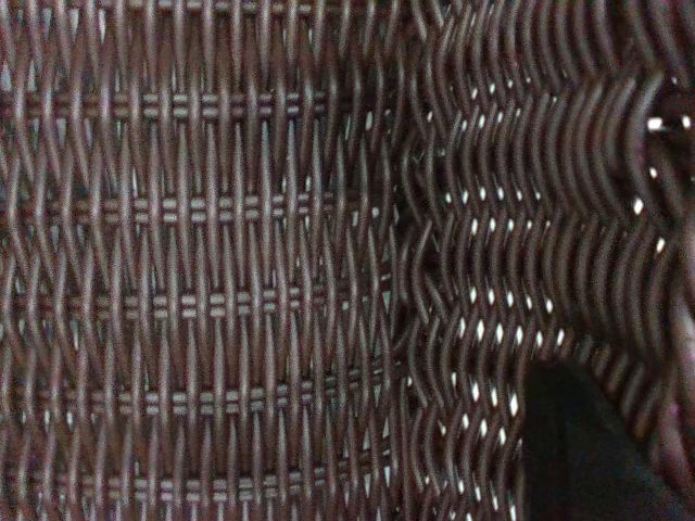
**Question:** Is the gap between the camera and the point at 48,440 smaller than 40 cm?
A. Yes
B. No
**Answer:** A

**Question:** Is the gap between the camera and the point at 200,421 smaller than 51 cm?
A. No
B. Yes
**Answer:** B

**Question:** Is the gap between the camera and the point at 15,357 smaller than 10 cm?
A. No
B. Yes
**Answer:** A

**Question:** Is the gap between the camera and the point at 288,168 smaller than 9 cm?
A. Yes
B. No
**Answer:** B

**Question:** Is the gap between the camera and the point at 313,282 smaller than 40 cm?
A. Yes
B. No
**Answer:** A

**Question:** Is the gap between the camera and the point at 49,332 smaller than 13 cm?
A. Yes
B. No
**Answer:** B

